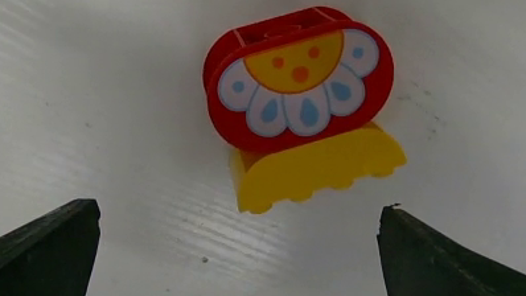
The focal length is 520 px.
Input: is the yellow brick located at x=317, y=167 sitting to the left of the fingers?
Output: nope
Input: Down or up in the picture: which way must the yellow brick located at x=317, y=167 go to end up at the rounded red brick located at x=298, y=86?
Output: up
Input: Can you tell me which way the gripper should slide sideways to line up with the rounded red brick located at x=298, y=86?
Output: right
